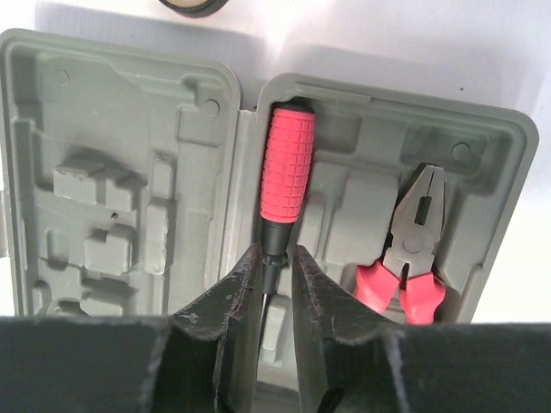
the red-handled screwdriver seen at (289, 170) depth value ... 16.4cm
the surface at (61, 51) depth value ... 17.0cm
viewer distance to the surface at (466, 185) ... 16.5cm
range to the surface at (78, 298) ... 21.9cm
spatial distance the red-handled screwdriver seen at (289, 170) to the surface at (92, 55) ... 10.7cm
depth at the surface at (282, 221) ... 17.4cm
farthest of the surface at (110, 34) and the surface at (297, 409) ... The surface at (297, 409)
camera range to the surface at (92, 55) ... 16.7cm
